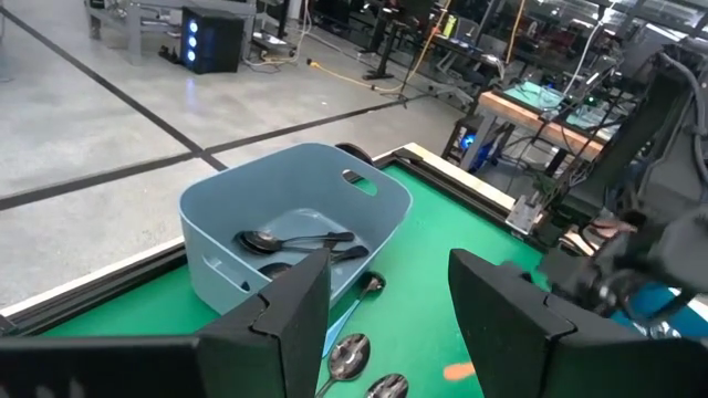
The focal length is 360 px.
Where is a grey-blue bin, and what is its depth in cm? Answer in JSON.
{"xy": [294, 221], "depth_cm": 54.3}
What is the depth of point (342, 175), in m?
0.536
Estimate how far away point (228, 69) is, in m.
3.242
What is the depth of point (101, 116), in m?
2.100
